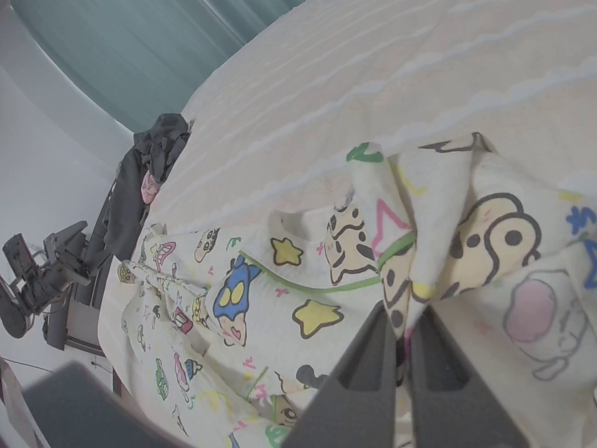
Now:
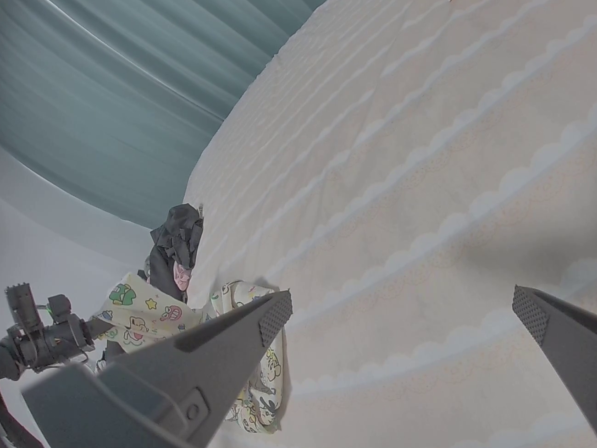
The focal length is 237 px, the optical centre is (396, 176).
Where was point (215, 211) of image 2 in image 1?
[204, 127]
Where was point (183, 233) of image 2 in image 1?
[165, 142]
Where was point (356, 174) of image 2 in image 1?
[390, 107]
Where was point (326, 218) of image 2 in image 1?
[331, 152]
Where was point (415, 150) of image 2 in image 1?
[485, 94]
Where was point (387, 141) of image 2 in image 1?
[444, 77]
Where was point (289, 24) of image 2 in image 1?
out of view
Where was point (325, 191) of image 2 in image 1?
[339, 120]
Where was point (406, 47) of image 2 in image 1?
out of view
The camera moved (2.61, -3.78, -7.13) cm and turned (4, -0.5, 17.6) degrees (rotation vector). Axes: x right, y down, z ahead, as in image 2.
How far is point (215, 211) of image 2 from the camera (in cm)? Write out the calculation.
Same point in image 1: (204, 127)
Lens distortion: too large to triangulate
Depth by eye ≈ 57.5 cm
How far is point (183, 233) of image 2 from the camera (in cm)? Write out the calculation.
Same point in image 1: (165, 142)
Lens distortion: too large to triangulate
Depth by eye ≈ 59.0 cm
